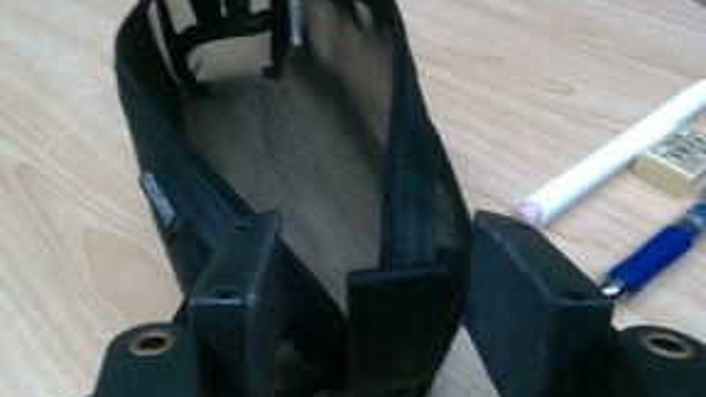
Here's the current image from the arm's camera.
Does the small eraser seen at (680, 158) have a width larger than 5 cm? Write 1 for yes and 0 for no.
0
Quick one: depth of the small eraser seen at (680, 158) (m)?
That's 0.219 m.
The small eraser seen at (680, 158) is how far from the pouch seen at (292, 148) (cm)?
Best guess: 16.4 cm.
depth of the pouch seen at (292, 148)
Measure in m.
Around 0.245 m.
